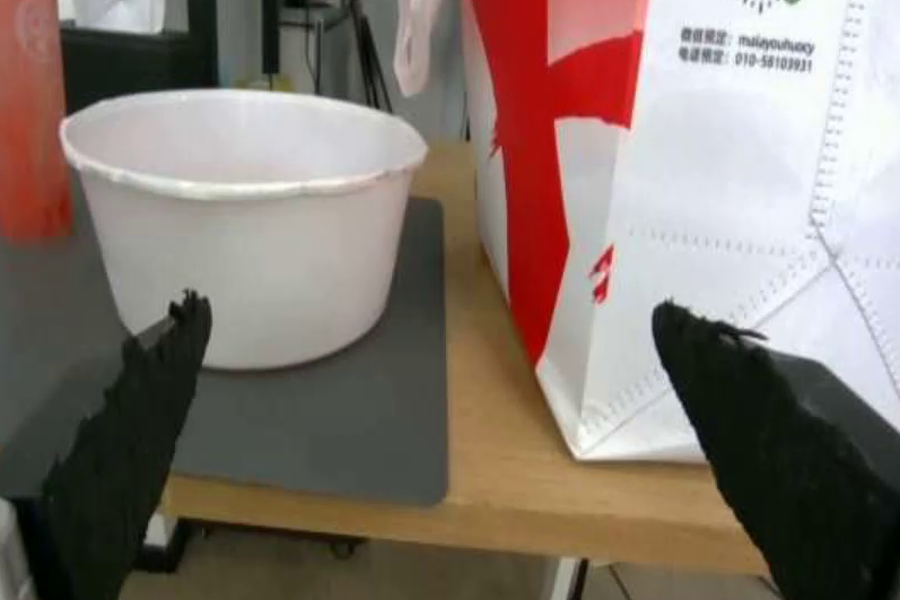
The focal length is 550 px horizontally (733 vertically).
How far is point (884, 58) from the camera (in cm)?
23.3
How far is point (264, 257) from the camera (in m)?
0.291
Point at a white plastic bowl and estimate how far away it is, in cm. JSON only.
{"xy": [258, 200], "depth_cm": 27.6}
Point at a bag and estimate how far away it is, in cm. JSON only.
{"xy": [702, 87], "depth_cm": 24.0}
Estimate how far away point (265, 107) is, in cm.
46.6
